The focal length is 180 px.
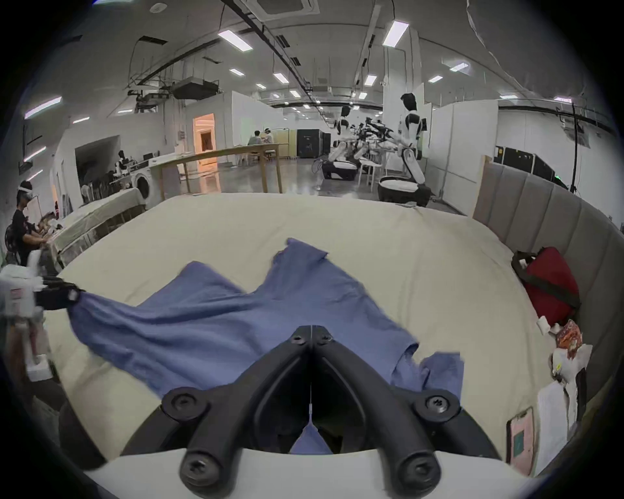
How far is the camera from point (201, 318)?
0.266 meters

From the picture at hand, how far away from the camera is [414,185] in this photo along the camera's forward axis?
200.6 centimetres

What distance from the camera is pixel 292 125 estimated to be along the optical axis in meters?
6.771

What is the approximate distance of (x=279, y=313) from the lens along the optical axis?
0.290m

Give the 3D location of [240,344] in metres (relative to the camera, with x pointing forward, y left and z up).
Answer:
(0.236, 0.106, -0.140)

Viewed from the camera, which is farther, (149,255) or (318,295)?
(149,255)

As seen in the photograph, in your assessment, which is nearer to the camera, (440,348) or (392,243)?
(440,348)

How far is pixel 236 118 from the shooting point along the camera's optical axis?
537.4cm

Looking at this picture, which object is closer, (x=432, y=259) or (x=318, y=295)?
(x=318, y=295)

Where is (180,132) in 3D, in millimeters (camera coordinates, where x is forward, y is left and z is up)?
(5153, 5301, 4705)

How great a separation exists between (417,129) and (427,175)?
1766 millimetres

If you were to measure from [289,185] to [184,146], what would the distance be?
243.42 inches

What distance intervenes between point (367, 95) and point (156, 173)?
25.640 ft

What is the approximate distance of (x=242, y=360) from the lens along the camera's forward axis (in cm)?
21.8

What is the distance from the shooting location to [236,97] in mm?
4904

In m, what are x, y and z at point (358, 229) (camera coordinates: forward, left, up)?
(0.602, -0.154, 0.069)

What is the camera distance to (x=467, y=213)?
1969 millimetres

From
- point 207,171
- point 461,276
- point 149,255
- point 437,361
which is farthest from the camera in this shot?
point 207,171

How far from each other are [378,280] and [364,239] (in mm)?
184

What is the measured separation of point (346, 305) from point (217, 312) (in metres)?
0.223

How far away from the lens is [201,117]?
5.247 meters

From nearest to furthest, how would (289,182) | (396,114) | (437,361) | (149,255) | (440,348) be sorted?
(437,361)
(440,348)
(149,255)
(289,182)
(396,114)

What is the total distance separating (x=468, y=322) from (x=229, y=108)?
7.794m
